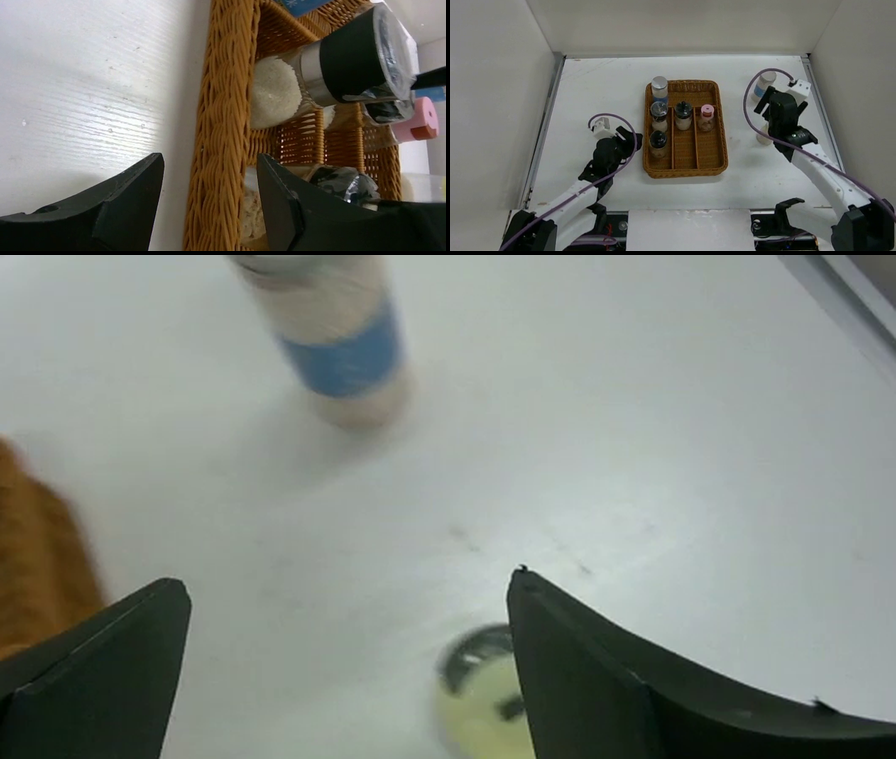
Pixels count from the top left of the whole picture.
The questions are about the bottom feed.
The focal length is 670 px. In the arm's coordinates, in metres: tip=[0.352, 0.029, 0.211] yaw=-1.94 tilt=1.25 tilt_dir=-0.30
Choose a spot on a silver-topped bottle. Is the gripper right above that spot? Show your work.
Silver-topped bottle: pixel (315, 279)
Spot straight below the gripper: (447, 684)
Offset right in the picture ≈ -0.026 m
Offset up in the picture ≈ 0.133 m
Picture right, in the arm's axes = (cos(yaw), sin(yaw)) = (cos(-1.94), sin(-1.94)) = (-0.361, -0.933)
Picture up, in the arm's axes = (-sin(yaw), cos(yaw)) = (0.933, -0.361)
Move = offset right × picture right + offset up × picture up = -0.026 × (-0.361, -0.933) + 0.133 × (0.933, -0.361) = (0.133, -0.024) m
Target = tip + move = (0.352, 0.029) + (0.133, -0.024) = (0.485, 0.005) m
Distance to move = √(0.133² + (-0.024)²) = 0.135 m
Lined up (within 0.02 m)? 0.135 ≥ 0.02, so no
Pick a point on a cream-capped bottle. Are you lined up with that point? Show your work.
Cream-capped bottle: pixel (325, 313)
Spot straight below the gripper: (447, 684)
Offset right in the picture ≈ -0.028 m
Offset up in the picture ≈ 0.134 m
Picture right, in the arm's axes = (cos(yaw), sin(yaw)) = (cos(-1.94), sin(-1.94)) = (-0.361, -0.933)
Picture up, in the arm's axes = (-sin(yaw), cos(yaw)) = (0.933, -0.361)
Move = offset right × picture right + offset up × picture up = -0.028 × (-0.361, -0.933) + 0.134 × (0.933, -0.361) = (0.135, -0.022) m
Target = tip + move = (0.352, 0.029) + (0.135, -0.022) = (0.487, 0.007) m
Distance to move = √(0.135² + (-0.022)²) = 0.137 m
Lined up (within 0.02 m)? 0.137 ≥ 0.02, so no
